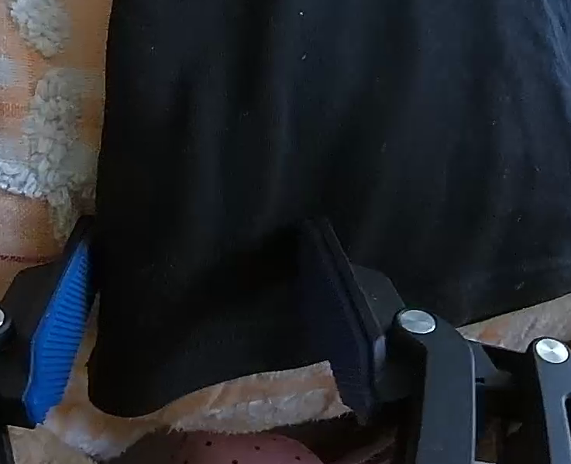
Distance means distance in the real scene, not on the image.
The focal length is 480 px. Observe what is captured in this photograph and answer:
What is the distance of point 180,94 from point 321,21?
4.7cm

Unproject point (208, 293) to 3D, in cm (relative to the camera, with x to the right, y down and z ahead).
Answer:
(-1.8, 1.5, 11.5)

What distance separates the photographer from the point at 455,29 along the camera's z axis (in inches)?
5.72

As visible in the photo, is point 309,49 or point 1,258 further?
point 309,49

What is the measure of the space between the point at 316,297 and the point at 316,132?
1.66 inches

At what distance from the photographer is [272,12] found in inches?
4.49

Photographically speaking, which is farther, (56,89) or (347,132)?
(347,132)

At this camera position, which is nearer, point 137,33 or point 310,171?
point 137,33

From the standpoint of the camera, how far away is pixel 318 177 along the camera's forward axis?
12.2 centimetres

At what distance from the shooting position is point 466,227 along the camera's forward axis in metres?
0.149

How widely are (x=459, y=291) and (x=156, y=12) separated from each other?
128 mm

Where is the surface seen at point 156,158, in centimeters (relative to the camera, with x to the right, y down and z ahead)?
(-2.9, -1.6, 10.3)

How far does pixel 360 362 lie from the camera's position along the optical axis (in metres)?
0.079

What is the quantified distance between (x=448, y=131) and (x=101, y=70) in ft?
0.339

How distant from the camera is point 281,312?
0.421 ft

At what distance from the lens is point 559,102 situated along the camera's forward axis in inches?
6.74

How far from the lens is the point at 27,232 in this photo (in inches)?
3.96

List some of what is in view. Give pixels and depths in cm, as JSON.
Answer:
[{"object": "black garment", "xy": [394, 55], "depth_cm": 13.3}]
